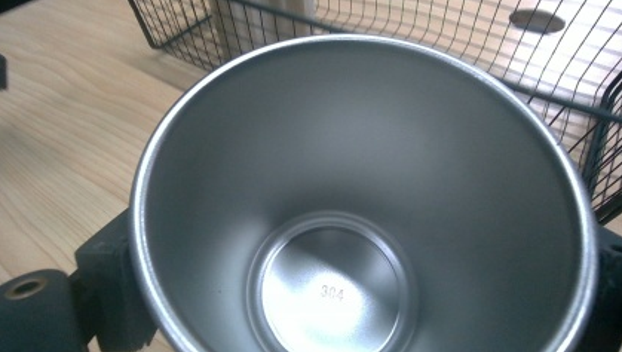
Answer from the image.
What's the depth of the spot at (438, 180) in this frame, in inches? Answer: Depth: 3.8 inches.
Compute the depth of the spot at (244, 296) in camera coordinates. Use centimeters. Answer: The camera is 10.2 centimeters from the spot at (244, 296).
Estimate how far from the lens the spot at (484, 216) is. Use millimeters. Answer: I'd estimate 87 millimeters.
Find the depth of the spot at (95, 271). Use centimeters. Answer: The spot at (95, 271) sits about 6.2 centimeters away.
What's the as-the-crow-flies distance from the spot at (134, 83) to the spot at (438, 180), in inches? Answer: The distance is about 11.5 inches.
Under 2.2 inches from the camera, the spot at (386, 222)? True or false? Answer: false
